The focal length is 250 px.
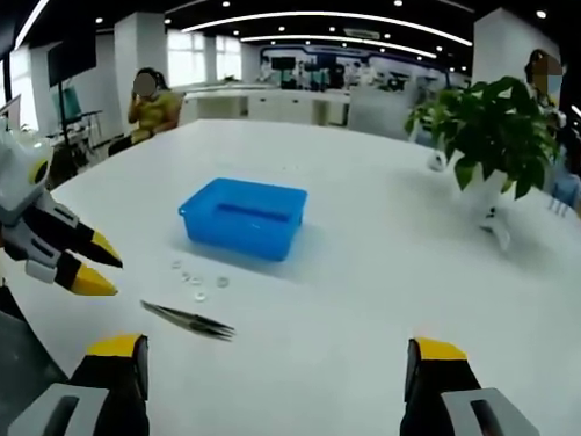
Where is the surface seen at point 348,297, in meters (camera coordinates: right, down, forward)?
(0.071, 0.095, 0.280)

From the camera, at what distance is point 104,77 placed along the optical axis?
3013mm

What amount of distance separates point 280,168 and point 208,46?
6441 mm

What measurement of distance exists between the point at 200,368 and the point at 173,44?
6.124 meters

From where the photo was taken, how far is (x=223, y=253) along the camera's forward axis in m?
0.335

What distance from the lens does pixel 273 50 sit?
5.066 meters

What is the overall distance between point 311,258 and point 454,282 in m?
0.222

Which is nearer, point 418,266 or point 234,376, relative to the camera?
point 234,376

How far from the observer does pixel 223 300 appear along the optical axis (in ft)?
0.874

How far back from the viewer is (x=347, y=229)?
1.313 ft

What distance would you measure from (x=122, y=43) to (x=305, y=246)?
462.9 cm

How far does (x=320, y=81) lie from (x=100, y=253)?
569.4 centimetres

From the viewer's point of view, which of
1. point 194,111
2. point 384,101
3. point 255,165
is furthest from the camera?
point 194,111

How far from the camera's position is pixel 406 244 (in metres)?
0.371

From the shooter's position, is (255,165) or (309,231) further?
(255,165)

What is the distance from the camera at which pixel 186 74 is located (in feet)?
15.498

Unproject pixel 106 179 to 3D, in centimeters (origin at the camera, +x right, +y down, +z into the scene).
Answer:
(-52.2, -11.3, 54.8)

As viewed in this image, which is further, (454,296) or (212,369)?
(454,296)

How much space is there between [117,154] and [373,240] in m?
0.901

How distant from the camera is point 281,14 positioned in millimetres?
3634

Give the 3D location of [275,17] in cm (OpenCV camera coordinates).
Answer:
(-25.7, -454.4, 418.5)

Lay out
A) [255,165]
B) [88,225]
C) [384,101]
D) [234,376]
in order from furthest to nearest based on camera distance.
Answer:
[384,101], [255,165], [88,225], [234,376]

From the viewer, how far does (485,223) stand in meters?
0.413
